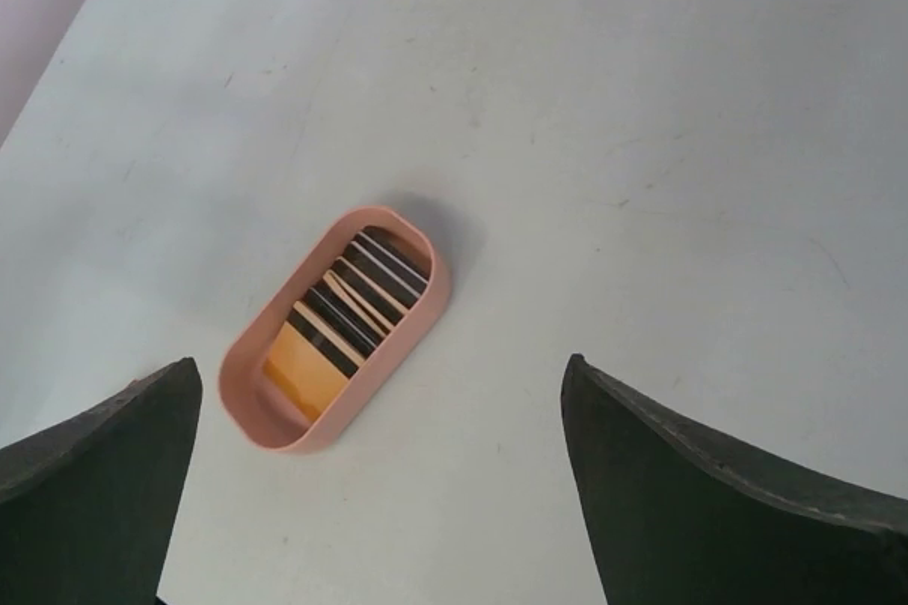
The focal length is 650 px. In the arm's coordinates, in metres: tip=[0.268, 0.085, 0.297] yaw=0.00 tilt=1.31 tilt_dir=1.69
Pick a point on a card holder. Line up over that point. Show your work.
Card holder: pixel (355, 307)
Spot straight below the gripper: (575, 491)
Error right in the picture: about -0.139 m
Error up in the picture: about 0.135 m
Picture right, in the arm's axes = (cos(yaw), sin(yaw)) = (cos(0.00), sin(0.00)) = (1.000, 0.000)
Picture up, in the arm's axes = (-sin(yaw), cos(yaw)) = (0.000, 1.000)
Move = error right * picture right + error up * picture up = -0.139 * (1.000, 0.000) + 0.135 * (0.000, 1.000) = (-0.139, 0.135) m
New position = tip + move = (0.268, 0.085) + (-0.139, 0.135) = (0.129, 0.220) m
Length of the move = sqrt((-0.139)^2 + 0.135^2) = 0.194 m
Lined up before the move (within 0.02 m)? 0.194 >= 0.02, so no
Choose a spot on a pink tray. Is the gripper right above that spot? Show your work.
Pink tray: pixel (275, 427)
Spot straight below the gripper: (575, 491)
Error right in the picture: about -0.208 m
Error up in the picture: about 0.055 m
Picture right, in the arm's axes = (cos(yaw), sin(yaw)) = (cos(0.00), sin(0.00)) = (1.000, 0.000)
Picture up, in the arm's axes = (-sin(yaw), cos(yaw)) = (0.000, 1.000)
Move = error right * picture right + error up * picture up = -0.208 * (1.000, 0.000) + 0.055 * (0.000, 1.000) = (-0.208, 0.055) m
New position = tip + move = (0.268, 0.085) + (-0.208, 0.055) = (0.060, 0.140) m
Length of the move = sqrt((-0.208)^2 + 0.055^2) = 0.215 m
Lined up (within 0.02 m)? 0.215 >= 0.02, so no
